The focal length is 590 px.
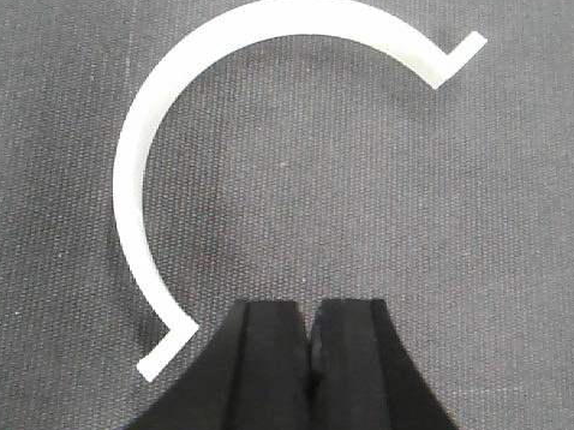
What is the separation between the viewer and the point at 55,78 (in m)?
0.267

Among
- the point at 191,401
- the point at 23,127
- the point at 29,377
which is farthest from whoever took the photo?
the point at 23,127

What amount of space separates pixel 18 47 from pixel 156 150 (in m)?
0.080

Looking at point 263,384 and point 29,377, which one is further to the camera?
point 29,377

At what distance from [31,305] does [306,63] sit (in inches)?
6.19

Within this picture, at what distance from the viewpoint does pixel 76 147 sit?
0.855 ft

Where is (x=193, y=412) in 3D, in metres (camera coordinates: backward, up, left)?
(-0.074, -0.024, 0.011)

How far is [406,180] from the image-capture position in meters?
0.266

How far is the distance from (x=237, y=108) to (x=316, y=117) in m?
0.036

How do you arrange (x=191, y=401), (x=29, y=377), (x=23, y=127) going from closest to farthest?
1. (x=191, y=401)
2. (x=29, y=377)
3. (x=23, y=127)

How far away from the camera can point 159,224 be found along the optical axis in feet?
0.838

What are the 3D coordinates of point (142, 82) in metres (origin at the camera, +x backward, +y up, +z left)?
(-0.267, 0.060, 0.066)

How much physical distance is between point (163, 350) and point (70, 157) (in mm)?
99

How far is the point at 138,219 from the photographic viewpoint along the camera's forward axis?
0.765ft

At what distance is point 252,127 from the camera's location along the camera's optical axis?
10.45 inches

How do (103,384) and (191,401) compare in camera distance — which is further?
(103,384)

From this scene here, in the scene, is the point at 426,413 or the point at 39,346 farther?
the point at 39,346

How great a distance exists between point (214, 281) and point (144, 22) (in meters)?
0.124

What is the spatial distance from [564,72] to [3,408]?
287 mm

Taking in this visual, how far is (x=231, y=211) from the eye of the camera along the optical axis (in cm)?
25.9

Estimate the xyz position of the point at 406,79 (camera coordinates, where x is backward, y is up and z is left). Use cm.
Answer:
(-27.4, 6.3, -5.6)

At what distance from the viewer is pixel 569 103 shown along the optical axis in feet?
0.923

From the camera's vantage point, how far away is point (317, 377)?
0.089m
